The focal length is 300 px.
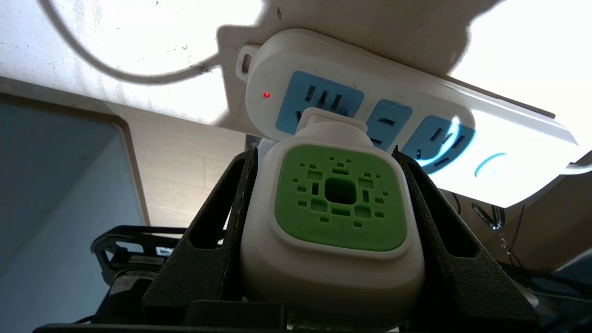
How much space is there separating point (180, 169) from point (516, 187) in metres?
1.435

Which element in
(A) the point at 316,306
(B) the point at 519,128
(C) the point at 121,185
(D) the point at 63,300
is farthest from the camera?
(C) the point at 121,185

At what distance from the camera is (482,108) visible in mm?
138

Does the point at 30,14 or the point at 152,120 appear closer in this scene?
the point at 30,14

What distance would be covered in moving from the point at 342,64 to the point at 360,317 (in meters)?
0.097

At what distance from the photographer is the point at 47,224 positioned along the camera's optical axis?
3.190 ft

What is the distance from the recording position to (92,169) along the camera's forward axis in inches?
45.21

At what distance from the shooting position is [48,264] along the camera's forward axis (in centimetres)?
100.1

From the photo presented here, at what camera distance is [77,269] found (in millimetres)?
1158

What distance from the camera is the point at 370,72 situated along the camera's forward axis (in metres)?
0.129

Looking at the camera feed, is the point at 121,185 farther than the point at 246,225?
Yes

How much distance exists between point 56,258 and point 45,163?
0.349 m

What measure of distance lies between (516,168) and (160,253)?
38.7 cm

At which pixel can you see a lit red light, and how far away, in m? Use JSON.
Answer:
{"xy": [266, 95], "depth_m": 0.137}

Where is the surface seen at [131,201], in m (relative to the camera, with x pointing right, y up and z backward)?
(-0.842, -0.142, -1.509)

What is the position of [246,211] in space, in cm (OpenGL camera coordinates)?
(-1.5, -1.1, -8.9)

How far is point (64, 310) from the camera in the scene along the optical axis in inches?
44.03

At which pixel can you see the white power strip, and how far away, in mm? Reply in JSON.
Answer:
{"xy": [416, 90], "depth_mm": 132}

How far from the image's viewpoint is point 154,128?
4.184 feet
